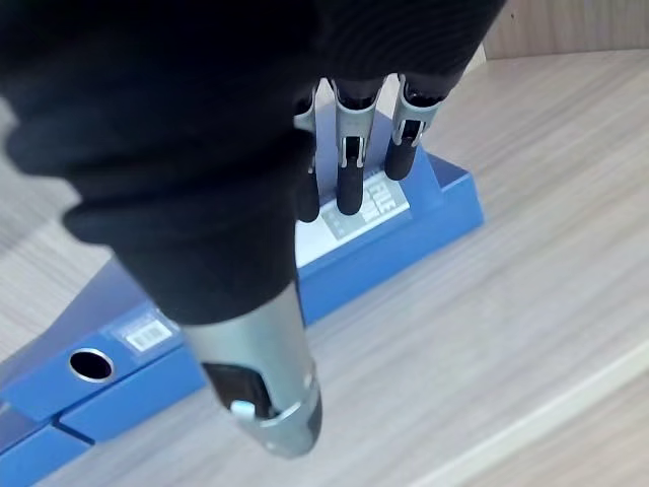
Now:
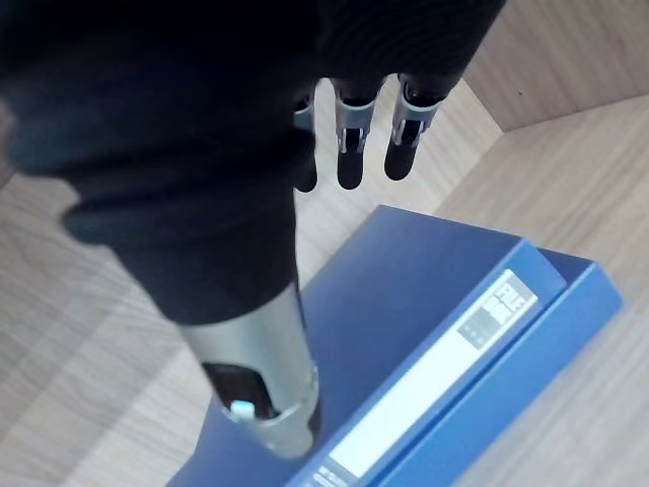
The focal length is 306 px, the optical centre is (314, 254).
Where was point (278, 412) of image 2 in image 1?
on the gripper
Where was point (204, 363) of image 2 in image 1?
on the gripper
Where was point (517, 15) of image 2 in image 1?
out of view
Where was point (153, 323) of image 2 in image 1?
hidden
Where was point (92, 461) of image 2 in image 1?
out of view
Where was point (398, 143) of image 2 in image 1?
on the gripper
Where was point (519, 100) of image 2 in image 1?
[510, 25]
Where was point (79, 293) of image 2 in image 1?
out of view
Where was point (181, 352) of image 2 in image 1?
hidden
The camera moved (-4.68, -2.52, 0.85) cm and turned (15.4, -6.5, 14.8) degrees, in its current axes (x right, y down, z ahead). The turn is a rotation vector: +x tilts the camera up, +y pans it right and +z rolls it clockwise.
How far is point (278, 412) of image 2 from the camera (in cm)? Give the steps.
In image 1: it moves with the camera, so can't triangulate
Estimated depth ≈ 7.0 cm
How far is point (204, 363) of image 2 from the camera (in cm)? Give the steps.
In image 1: it moves with the camera, so can't triangulate
Estimated depth ≈ 6.4 cm
